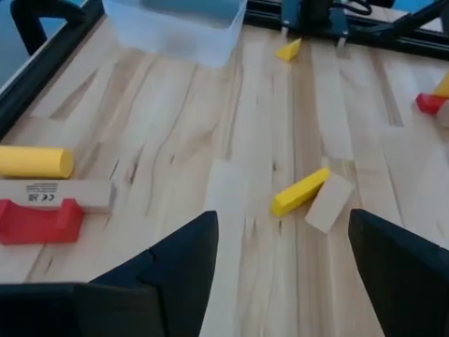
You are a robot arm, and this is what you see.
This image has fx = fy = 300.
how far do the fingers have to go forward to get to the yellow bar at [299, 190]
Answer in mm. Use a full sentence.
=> The approach depth from the fingertips to the yellow bar at [299, 190] is about 193 mm.
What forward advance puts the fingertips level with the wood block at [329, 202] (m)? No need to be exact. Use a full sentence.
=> Ignoring sideways offset, the wood block at [329, 202] is ahead of the fingertips along the gripper's pointing direction by 0.19 m.
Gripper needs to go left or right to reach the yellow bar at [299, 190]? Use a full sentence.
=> To bring the tool in line with the yellow bar at [299, 190], nudge it right.
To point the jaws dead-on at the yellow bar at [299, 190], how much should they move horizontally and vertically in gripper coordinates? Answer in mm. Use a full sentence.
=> The sideways and vertical offset from the gripper's axis to the yellow bar at [299, 190] is 35 mm to the right and 70 mm down.
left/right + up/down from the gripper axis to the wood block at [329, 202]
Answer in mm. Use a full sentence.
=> The alignment correction needed for the wood block at [329, 202] in gripper coordinates is 66 mm to the right and 83 mm down.
